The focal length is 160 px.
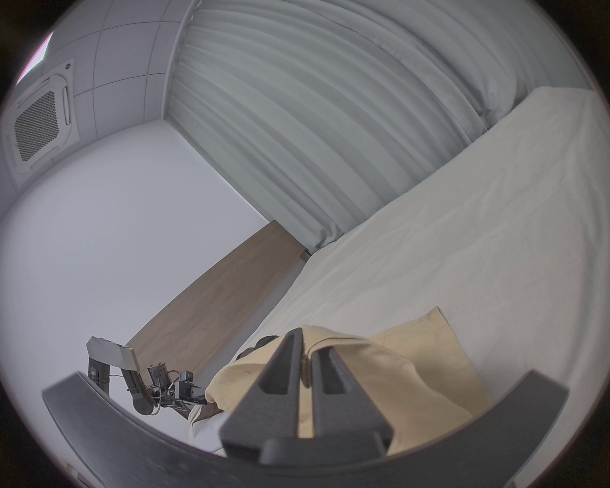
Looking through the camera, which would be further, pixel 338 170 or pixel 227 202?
pixel 227 202

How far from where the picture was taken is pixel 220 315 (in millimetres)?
892

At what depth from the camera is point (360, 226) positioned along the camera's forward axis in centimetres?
101.4

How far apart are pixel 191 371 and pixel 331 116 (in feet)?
5.285

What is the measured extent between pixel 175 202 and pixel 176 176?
1.018 feet

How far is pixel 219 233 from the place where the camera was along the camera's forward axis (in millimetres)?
1205

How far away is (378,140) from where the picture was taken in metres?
0.757

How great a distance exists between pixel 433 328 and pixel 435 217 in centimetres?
36.1

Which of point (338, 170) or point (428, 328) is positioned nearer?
point (428, 328)

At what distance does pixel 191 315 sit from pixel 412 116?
1.622 metres

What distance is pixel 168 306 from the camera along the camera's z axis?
2.513ft

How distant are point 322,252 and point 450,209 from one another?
2.959 ft

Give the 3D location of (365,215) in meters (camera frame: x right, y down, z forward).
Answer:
(0.401, -0.193, 1.033)

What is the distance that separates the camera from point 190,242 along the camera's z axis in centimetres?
105.2

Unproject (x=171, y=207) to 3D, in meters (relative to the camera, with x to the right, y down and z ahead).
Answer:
(-1.058, -0.292, 1.074)

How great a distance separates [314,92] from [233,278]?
1.263 m

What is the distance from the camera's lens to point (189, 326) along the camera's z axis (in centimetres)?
77.0

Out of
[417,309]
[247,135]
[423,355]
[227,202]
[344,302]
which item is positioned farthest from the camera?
[227,202]

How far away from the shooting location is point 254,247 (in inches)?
49.02

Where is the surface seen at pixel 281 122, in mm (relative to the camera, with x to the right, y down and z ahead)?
(-148, -799, 920)

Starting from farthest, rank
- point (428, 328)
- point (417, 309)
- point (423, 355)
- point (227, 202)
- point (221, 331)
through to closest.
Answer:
point (227, 202) → point (221, 331) → point (417, 309) → point (428, 328) → point (423, 355)

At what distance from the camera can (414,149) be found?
684 mm

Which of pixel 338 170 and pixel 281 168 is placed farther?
pixel 281 168
